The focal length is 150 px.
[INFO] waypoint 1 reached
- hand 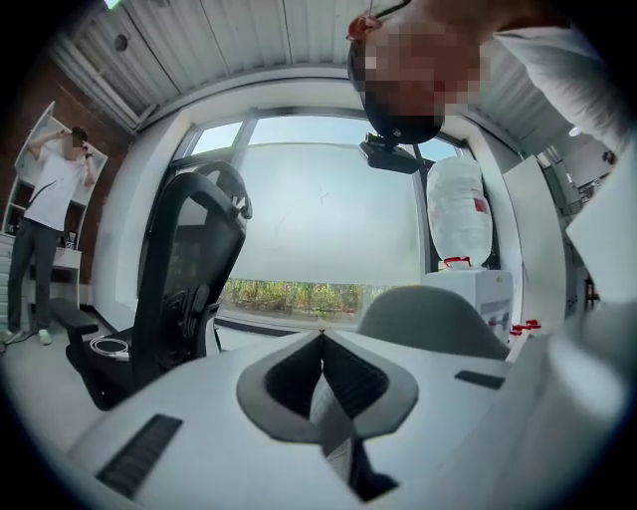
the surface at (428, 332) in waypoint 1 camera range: 0.240 m.
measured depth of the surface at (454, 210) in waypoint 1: 0.440 m.
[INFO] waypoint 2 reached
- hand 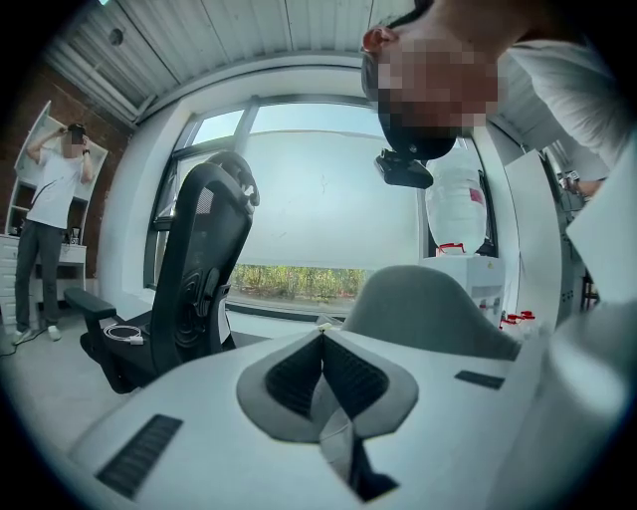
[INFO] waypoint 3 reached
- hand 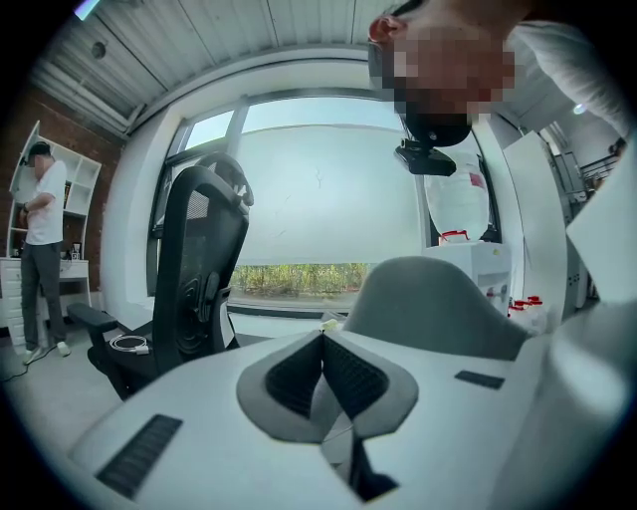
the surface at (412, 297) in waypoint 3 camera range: 0.281 m.
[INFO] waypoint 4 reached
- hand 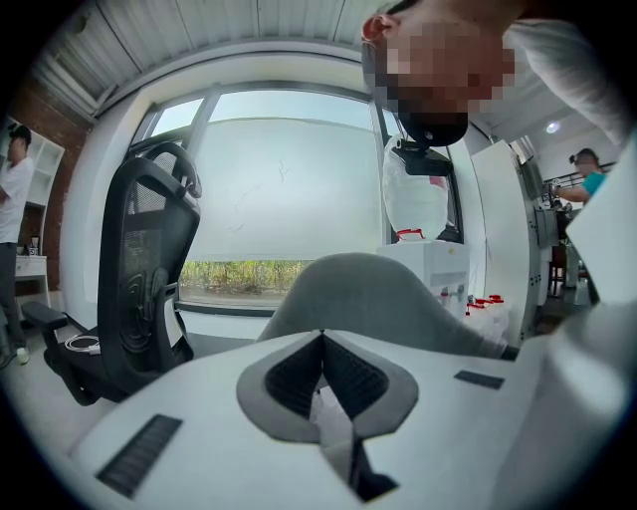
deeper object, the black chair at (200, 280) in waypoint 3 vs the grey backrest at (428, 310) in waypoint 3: The black chair.
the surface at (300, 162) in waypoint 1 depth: 1.158 m.
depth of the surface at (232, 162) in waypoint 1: 1.098 m.
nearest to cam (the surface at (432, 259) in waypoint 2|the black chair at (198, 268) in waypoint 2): The black chair at (198, 268) in waypoint 2.
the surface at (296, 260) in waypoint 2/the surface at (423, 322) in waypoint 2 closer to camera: The surface at (423, 322) in waypoint 2.
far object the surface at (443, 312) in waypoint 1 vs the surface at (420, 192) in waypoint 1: The surface at (420, 192) in waypoint 1.
